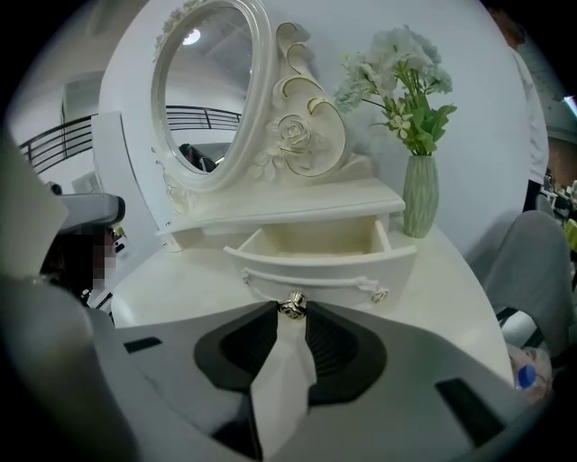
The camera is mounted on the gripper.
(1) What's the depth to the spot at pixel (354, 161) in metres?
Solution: 0.198 m.
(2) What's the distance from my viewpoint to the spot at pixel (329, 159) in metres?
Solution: 0.208 m.
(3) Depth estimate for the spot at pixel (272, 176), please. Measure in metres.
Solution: 0.267 m.
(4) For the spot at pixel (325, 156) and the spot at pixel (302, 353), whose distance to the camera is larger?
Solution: The spot at pixel (325, 156).
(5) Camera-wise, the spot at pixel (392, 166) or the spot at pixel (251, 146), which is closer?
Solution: The spot at pixel (392, 166).
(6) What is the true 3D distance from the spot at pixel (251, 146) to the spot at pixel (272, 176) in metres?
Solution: 0.075 m.
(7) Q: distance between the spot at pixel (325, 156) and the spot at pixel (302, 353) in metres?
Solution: 0.266 m.
